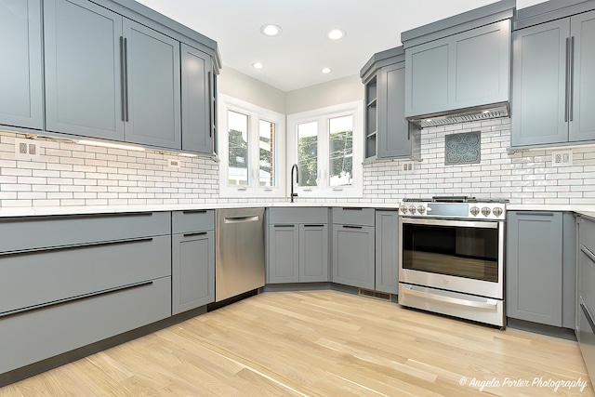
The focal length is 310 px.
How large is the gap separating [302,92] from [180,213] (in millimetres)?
2773

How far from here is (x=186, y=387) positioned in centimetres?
169

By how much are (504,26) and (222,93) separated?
286 cm

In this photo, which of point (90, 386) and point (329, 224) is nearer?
point (90, 386)

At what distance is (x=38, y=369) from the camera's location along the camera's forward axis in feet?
5.94

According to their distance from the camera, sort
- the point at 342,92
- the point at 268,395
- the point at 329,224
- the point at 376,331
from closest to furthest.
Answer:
the point at 268,395, the point at 376,331, the point at 329,224, the point at 342,92

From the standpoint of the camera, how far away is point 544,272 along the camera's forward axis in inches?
90.4

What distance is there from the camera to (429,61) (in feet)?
9.39

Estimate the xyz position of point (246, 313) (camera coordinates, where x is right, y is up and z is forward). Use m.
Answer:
(-0.46, -1.04, 2.78)

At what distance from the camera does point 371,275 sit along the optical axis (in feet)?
10.5

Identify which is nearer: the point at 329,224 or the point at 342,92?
the point at 329,224

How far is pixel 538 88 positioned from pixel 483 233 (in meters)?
1.27

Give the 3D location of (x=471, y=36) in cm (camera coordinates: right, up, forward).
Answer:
(150, 139, 264)

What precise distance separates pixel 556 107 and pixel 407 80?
1206mm

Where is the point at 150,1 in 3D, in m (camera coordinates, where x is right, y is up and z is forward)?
(-1.19, 1.59, 2.48)

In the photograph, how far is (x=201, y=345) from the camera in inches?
85.6

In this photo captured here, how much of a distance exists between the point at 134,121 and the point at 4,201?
1.00m

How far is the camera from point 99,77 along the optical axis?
2.20 m

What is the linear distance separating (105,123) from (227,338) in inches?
71.6

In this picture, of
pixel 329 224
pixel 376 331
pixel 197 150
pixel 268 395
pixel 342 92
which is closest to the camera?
pixel 268 395

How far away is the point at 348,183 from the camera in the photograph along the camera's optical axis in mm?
4105

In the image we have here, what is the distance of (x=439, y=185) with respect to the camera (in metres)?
3.33
